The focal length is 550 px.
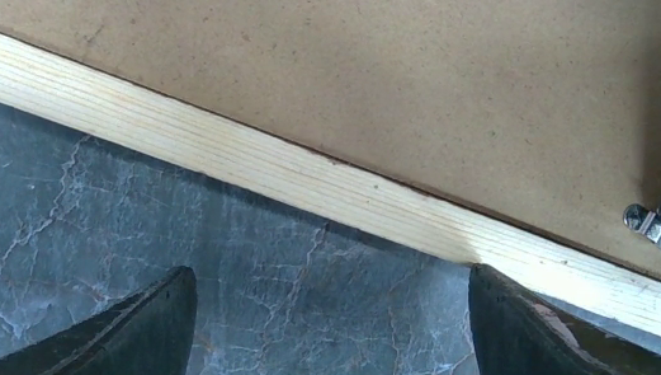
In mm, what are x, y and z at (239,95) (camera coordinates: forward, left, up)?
(144, 24, 24)

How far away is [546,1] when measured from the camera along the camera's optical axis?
153mm

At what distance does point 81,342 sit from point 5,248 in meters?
0.07

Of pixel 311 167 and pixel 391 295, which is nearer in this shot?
pixel 311 167

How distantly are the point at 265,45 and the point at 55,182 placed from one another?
0.223 ft

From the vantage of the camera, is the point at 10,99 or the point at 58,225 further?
the point at 58,225

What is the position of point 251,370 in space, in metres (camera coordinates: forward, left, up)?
(0.161, 0.023, -0.054)

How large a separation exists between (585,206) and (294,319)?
92mm

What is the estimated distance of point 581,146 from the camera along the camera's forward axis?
15.8cm

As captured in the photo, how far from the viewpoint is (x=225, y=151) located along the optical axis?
0.14 meters

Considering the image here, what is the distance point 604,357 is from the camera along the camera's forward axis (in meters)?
0.08

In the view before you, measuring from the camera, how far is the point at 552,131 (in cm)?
15.7

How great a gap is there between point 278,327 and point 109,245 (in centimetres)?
5.3

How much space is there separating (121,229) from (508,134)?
0.366ft

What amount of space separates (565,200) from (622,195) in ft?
0.06

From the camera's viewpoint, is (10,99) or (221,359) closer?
(10,99)

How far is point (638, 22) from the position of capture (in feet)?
0.52

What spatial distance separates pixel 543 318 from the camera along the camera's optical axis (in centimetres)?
10.2

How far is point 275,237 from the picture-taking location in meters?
0.16

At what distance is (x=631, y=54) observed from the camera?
0.16 m

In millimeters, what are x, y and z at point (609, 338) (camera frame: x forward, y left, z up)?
(92, -48, -26)
